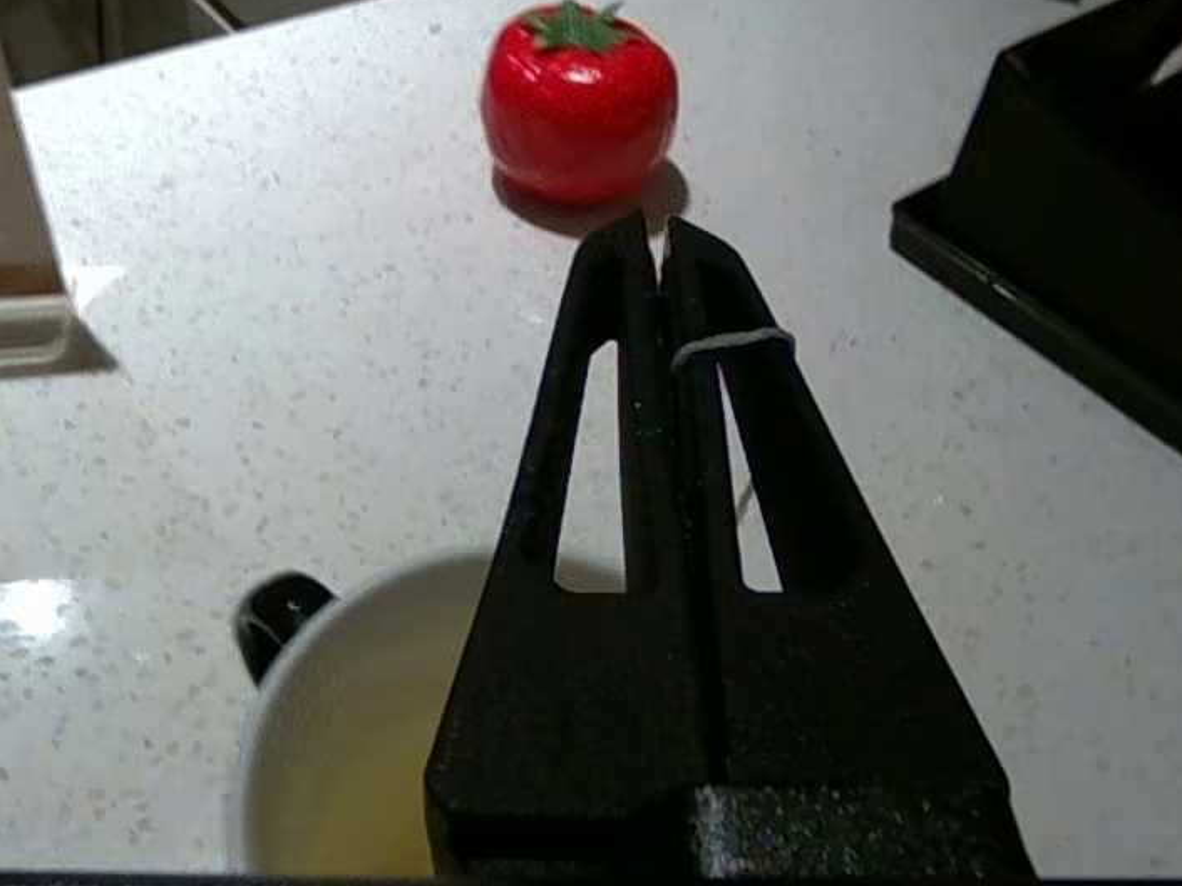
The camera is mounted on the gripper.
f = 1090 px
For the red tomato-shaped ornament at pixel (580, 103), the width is 72 millimeters.
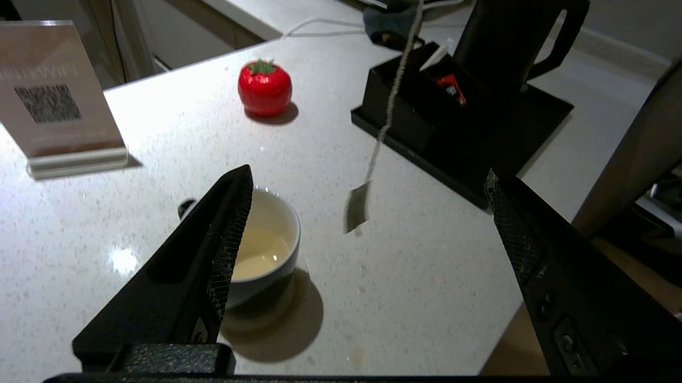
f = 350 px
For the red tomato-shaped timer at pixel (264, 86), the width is 73 millimeters.
